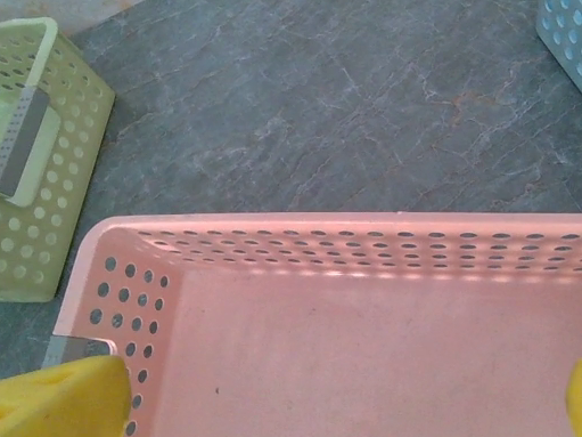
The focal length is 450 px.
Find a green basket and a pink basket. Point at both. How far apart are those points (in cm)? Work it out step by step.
Green basket: pixel (44, 105), depth ~ 32.0 cm
Pink basket: pixel (303, 350), depth ~ 27.8 cm
Offset across the image ~ 25.2 cm
Depth offset = 32.0 - 27.8 = 4.2 cm
Straight-line distance = sqrt(offset across the image**2 + depth offset**2) = sqrt(25.2**2 + 4.2**2) = 25.5 cm
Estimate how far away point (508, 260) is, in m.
0.238
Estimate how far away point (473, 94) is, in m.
0.318
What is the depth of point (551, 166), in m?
0.285
